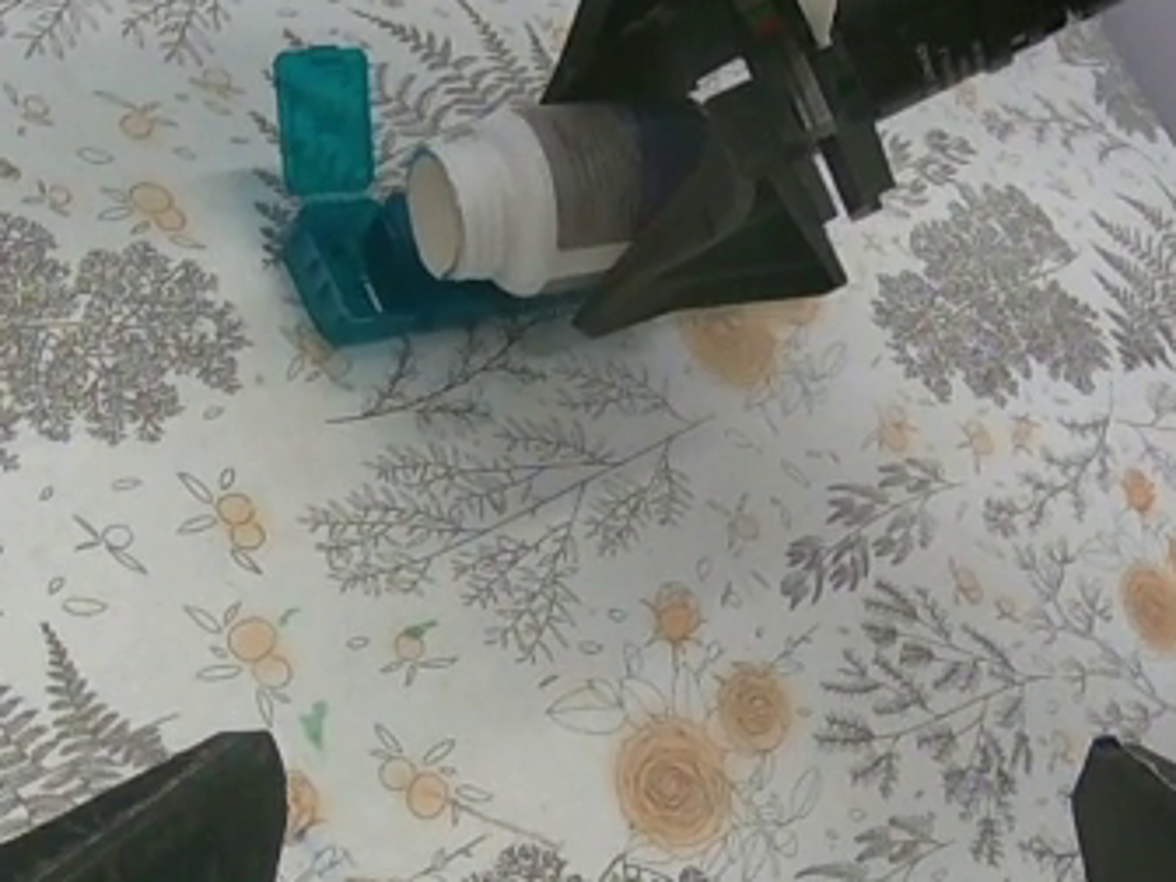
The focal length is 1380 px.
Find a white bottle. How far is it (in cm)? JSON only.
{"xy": [530, 201], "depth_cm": 36.4}
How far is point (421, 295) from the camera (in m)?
0.402
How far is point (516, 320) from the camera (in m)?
0.438
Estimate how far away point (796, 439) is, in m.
0.488
